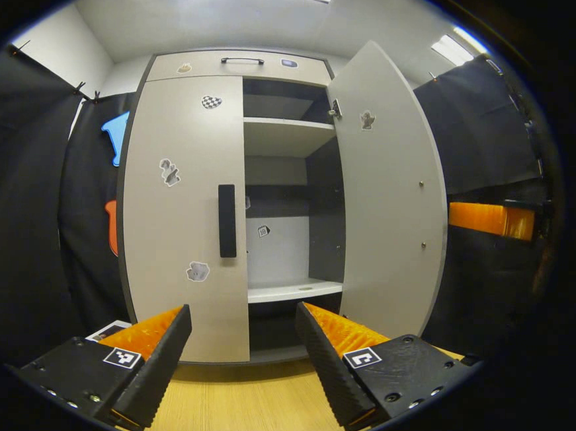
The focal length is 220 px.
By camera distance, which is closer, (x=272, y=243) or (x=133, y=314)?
(x=133, y=314)

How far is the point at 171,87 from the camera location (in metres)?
0.341

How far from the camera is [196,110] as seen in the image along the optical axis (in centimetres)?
35.9

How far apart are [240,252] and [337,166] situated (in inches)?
13.11

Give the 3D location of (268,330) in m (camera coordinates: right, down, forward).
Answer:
(-0.048, 0.445, 0.623)

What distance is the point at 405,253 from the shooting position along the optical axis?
0.302m

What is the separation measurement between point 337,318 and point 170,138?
0.422 meters

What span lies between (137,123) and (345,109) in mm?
451

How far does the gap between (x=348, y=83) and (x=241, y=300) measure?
0.570 metres

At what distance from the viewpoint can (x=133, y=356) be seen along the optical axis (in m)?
0.051

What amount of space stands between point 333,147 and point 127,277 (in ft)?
1.915

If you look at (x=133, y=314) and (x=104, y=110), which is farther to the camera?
(x=104, y=110)

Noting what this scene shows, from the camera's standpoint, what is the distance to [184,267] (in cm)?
34.4

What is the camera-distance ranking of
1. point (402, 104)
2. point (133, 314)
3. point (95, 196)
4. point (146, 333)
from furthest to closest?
point (95, 196) > point (133, 314) > point (402, 104) > point (146, 333)

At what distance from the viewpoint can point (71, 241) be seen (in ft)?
1.675

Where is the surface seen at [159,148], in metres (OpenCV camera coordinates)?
(-0.243, -0.150, 0.334)

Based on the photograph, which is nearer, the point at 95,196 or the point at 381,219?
the point at 381,219

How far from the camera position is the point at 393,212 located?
328 mm

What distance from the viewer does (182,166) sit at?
1.142 feet

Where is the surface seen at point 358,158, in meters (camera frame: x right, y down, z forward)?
(0.148, -0.131, 0.403)

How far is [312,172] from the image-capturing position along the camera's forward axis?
66.4cm

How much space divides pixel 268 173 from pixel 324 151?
8.19 inches

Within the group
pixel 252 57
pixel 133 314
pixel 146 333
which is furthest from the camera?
pixel 252 57
